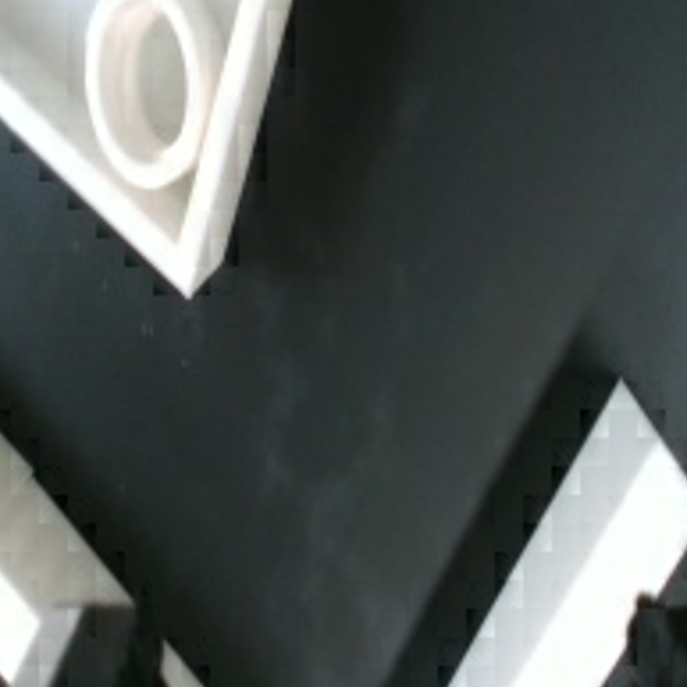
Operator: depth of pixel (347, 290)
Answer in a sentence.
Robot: It's 7.6in away.
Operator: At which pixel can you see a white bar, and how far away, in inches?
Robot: (624, 525), 6.5in
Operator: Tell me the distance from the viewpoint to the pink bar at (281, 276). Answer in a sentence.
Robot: I don't see any pink bar in this image.
